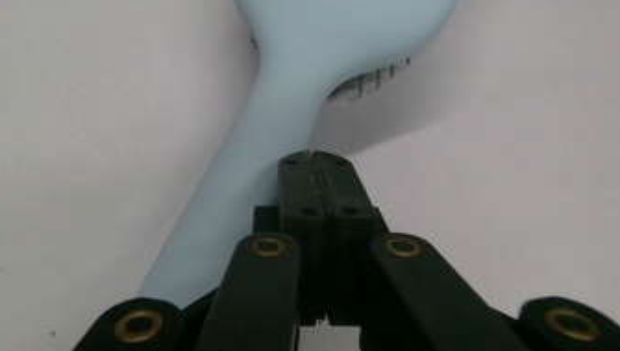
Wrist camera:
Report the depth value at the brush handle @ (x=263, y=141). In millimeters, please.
96 millimeters
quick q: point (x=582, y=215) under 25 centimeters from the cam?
yes
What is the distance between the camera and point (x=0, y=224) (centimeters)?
11.7 centimeters
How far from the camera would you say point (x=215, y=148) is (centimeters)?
13.4 centimeters
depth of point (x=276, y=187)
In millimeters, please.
94 millimeters
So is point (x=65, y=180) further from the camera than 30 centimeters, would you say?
no
